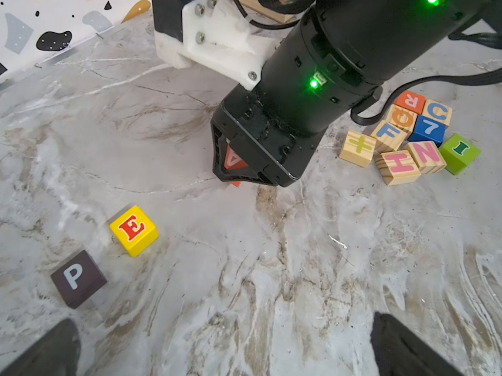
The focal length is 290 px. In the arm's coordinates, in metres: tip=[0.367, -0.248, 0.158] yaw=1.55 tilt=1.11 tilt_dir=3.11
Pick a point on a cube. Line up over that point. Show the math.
Cube: pixel (394, 163)
Where the gripper would land: (225, 369)
Offset right in the image: about 0.171 m
Offset up in the image: about 0.162 m
Image right, in the arm's axes = (cos(yaw), sin(yaw)) = (cos(1.55), sin(1.55)) = (0.021, 1.000)
Image up, in the arm's axes = (-sin(yaw), cos(yaw)) = (-1.000, 0.021)
Move = offset right * image right + offset up * image up = 0.171 * (0.021, 1.000) + 0.162 * (-1.000, 0.021) = (-0.158, 0.174) m
Goal = tip + move = (0.367, -0.248) + (-0.158, 0.174) = (0.209, -0.074) m
Distance to move = sqrt((-0.158)^2 + 0.174^2) = 0.235 m
Lined up already (within 0.02 m)? 0.235 >= 0.02, so no
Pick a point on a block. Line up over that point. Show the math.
Block: pixel (135, 232)
Where the gripper would land: (225, 369)
Offset right in the image: about -0.074 m
Offset up in the image: about 0.088 m
Image right, in the arm's axes = (cos(yaw), sin(yaw)) = (cos(1.55), sin(1.55)) = (0.021, 1.000)
Image up, in the arm's axes = (-sin(yaw), cos(yaw)) = (-1.000, 0.021)
Move = offset right * image right + offset up * image up = -0.074 * (0.021, 1.000) + 0.088 * (-1.000, 0.021) = (-0.090, -0.072) m
Goal = tip + move = (0.367, -0.248) + (-0.090, -0.072) = (0.277, -0.320) m
Distance to move = sqrt((-0.090)^2 + (-0.072)^2) = 0.115 m
Lined up already (within 0.02 m)? 0.115 >= 0.02, so no
